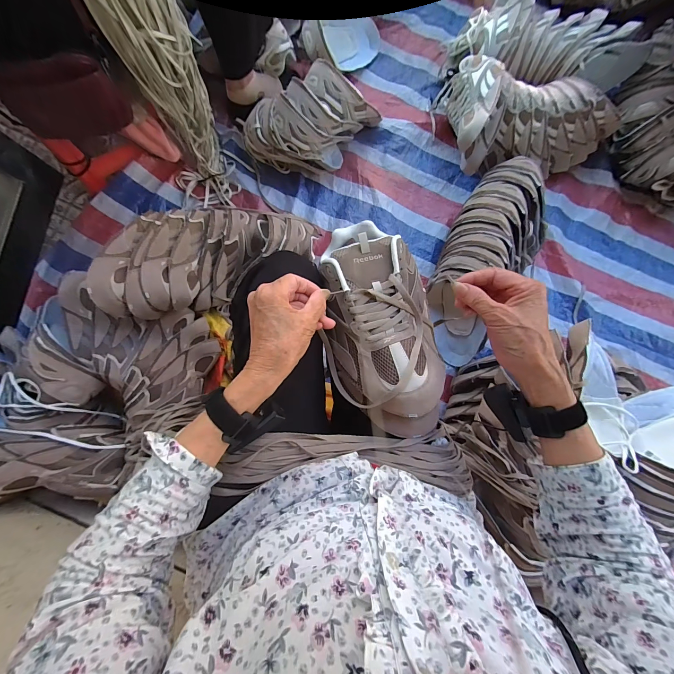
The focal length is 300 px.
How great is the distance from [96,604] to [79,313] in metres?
0.651

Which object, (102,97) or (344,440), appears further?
(102,97)

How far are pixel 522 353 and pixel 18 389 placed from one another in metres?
0.874

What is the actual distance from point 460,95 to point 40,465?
4.196ft

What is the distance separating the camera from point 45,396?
58.6cm

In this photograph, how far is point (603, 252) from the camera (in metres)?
0.907

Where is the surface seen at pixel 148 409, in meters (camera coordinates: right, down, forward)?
(-0.392, 0.151, 0.621)

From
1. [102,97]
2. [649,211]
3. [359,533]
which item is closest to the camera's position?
[359,533]

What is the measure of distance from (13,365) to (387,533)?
852 mm

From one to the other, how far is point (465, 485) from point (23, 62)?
3.232 feet

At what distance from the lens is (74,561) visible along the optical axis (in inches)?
9.02

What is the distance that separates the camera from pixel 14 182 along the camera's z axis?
0.685 metres

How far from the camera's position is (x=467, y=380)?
2.506 feet

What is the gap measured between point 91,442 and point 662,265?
1597 mm

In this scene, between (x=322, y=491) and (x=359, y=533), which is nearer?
(x=359, y=533)

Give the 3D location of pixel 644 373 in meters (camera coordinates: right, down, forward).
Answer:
(0.912, 0.110, 0.884)

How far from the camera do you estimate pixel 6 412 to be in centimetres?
58.8

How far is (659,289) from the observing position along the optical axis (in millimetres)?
918

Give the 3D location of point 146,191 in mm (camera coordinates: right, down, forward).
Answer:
(-528, -403, 826)

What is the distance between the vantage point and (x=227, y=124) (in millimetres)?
892

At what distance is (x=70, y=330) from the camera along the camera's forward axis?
2.120 feet

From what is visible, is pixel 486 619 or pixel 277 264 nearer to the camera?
pixel 486 619

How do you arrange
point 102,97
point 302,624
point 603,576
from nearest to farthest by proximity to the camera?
1. point 302,624
2. point 603,576
3. point 102,97
